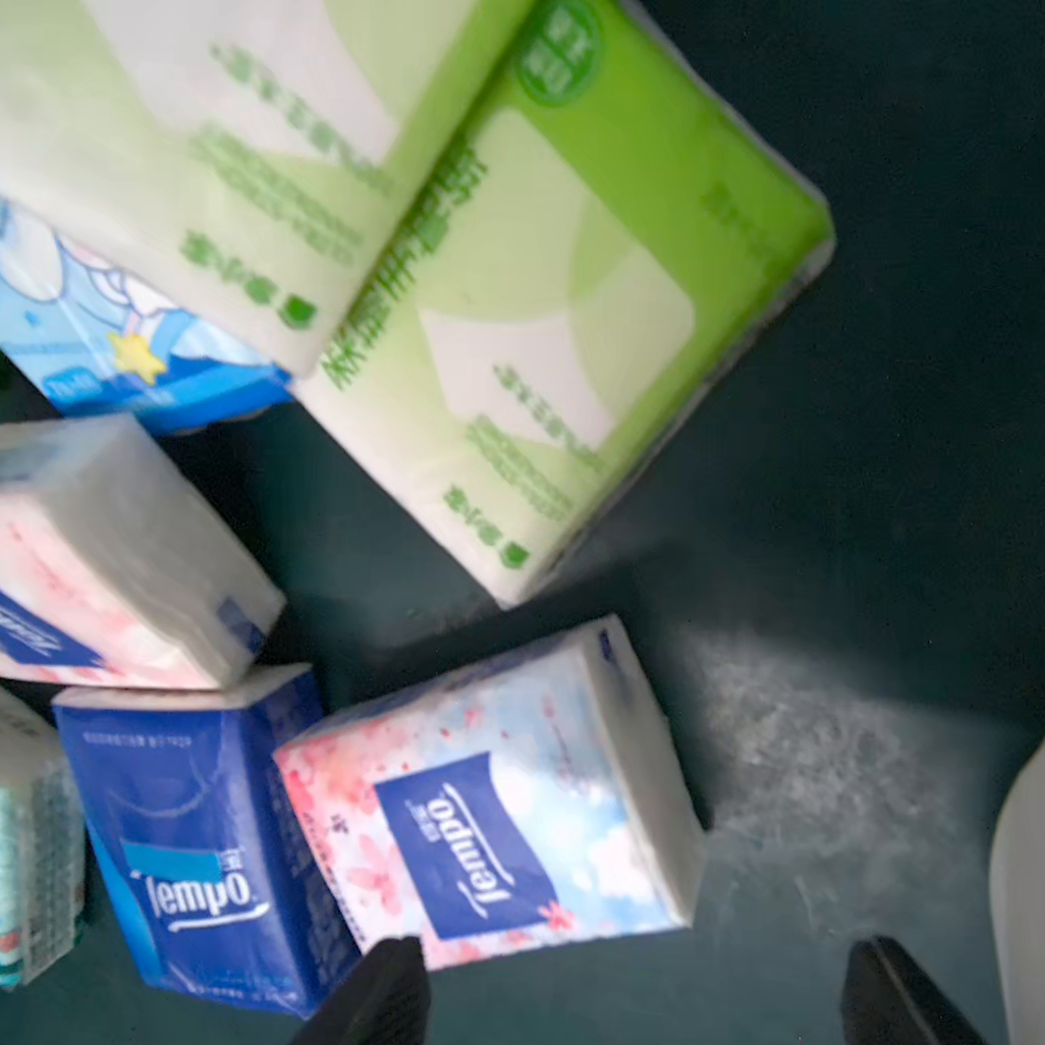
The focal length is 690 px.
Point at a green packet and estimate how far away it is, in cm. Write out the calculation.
Position in the image: (614, 235)
Edges: (377, 480), (716, 98)
Size in the image = √((716 - 377)² + (480 - 98)²) = 511 px
Physical size ≈ 7.0 cm
Distance = focal length · physical size / size in the image = 690 · 7.0 / 511 = 9.5 cm
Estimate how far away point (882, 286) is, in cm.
11.4
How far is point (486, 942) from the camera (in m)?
0.131
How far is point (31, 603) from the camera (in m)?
0.129
